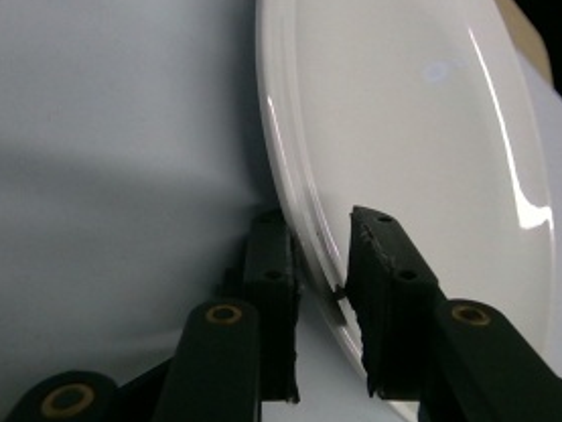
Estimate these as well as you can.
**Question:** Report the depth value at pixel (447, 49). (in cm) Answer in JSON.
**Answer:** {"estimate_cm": 19.7}

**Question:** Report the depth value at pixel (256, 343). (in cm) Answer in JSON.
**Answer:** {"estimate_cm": 6.1}

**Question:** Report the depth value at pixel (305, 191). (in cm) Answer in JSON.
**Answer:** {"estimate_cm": 9.0}

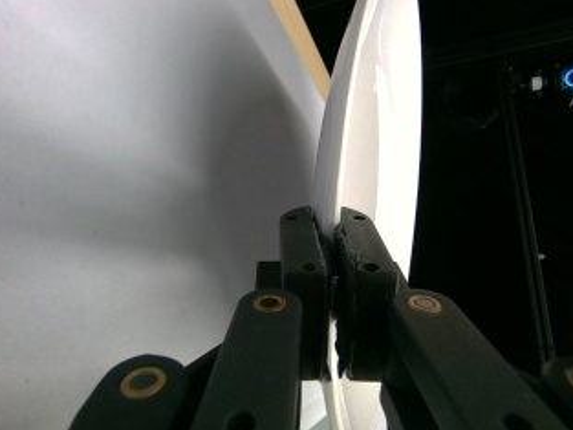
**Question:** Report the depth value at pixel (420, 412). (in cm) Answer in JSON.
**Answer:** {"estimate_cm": 6.3}

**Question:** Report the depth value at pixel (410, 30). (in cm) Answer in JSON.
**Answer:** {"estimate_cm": 20.5}

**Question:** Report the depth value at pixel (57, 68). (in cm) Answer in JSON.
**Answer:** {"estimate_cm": 9.1}

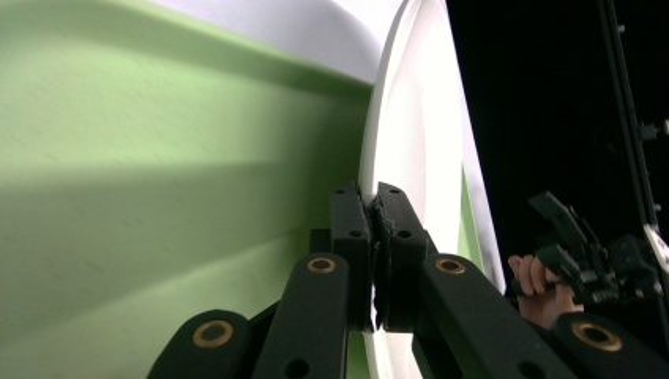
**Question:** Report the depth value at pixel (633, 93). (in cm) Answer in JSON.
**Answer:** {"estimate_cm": 103.8}

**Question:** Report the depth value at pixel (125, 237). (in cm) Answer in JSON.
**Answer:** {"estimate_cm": 8.3}

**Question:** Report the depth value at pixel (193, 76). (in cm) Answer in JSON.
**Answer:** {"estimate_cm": 10.6}

